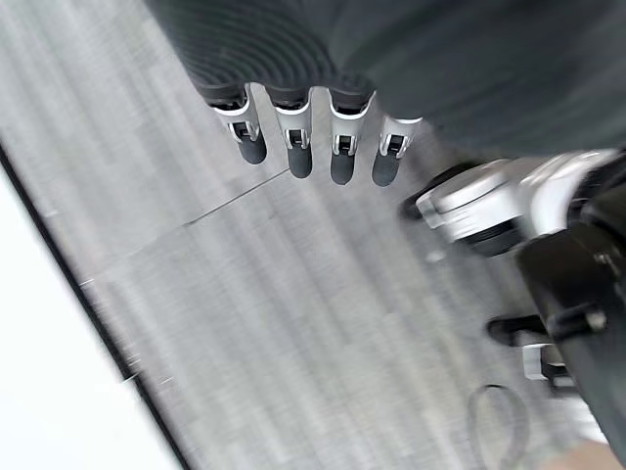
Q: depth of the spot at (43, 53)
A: 76.5 cm
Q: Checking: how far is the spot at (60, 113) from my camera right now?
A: 78.1 cm
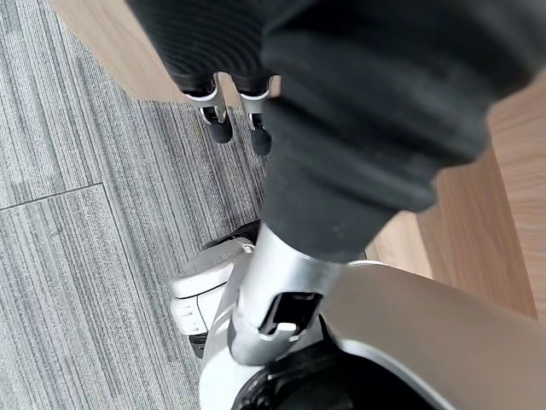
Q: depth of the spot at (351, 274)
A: 14.5 cm
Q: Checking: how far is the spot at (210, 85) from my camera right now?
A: 11.6 cm
